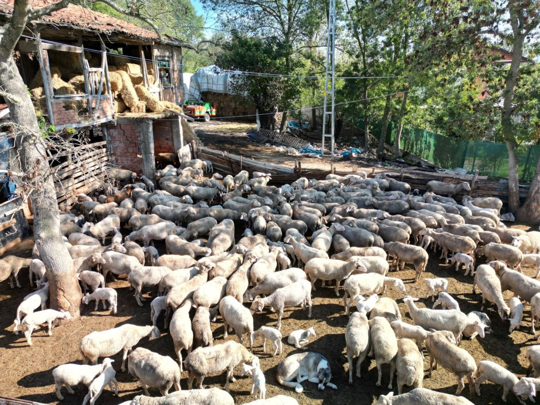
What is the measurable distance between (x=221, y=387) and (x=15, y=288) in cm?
641

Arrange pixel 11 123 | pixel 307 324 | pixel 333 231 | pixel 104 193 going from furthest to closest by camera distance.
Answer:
pixel 104 193 > pixel 333 231 > pixel 307 324 > pixel 11 123

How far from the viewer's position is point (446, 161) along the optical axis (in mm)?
21375

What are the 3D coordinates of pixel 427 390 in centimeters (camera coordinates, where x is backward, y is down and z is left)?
(-581, 282, -235)

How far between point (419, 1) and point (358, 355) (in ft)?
53.8

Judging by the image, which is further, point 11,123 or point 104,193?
point 104,193

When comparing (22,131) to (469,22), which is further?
(469,22)

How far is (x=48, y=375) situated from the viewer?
6945 millimetres

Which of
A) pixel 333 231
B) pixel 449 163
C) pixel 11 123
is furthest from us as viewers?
pixel 449 163

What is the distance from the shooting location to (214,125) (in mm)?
32969

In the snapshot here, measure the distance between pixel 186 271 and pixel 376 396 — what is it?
4.76 meters

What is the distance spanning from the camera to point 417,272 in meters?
10.2

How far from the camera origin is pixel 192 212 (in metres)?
12.7

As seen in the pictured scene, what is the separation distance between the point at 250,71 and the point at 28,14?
798 inches

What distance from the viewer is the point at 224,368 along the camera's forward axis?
257 inches

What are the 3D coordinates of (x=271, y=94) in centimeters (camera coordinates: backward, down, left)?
(-2712, -755, -7)

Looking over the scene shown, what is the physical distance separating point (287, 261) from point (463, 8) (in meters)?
11.3

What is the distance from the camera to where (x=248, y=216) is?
12914 millimetres

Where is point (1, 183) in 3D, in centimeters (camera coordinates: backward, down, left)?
(-1295, -63, 893)

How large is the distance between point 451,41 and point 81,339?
14.8 meters

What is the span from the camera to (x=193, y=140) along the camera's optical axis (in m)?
20.3

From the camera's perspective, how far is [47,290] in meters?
8.52

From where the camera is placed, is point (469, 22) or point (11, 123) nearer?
point (11, 123)
